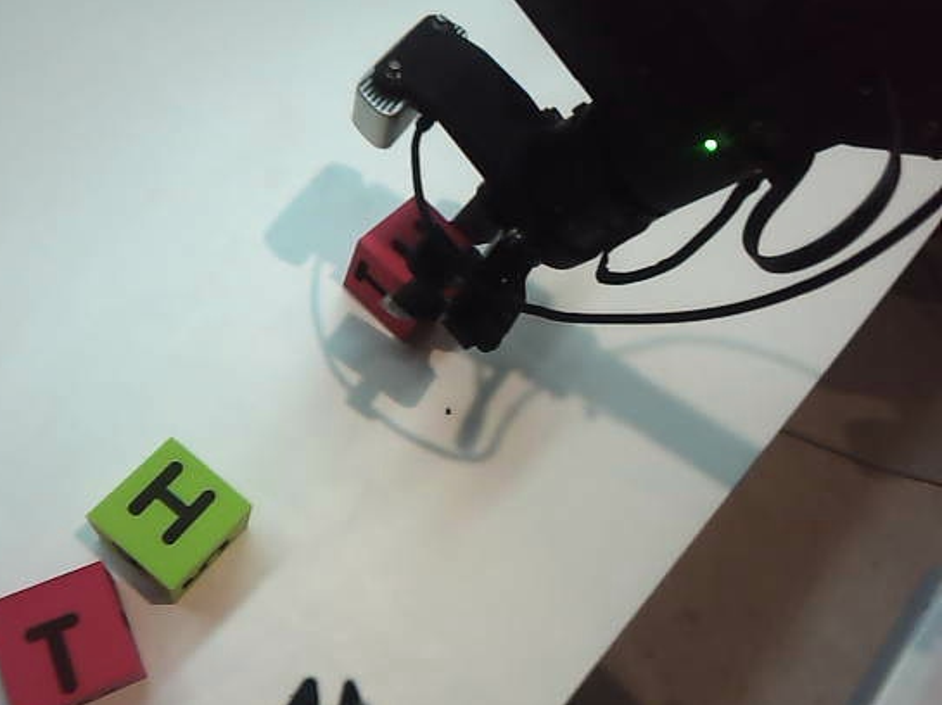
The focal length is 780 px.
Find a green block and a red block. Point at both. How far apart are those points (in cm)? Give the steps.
Green block: pixel (168, 515), depth ≈ 35.4 cm
Red block: pixel (63, 641), depth ≈ 32.5 cm
Difference across the image ≈ 5.9 cm
Depth difference = 35.4 − 32.5 = 2.9 cm
Distance = √(difference across the image² + depth difference²) = √(5.9² + 2.9²) = 6.6 cm
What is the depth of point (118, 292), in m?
0.440
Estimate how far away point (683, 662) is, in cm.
121.9
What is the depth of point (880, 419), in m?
1.478
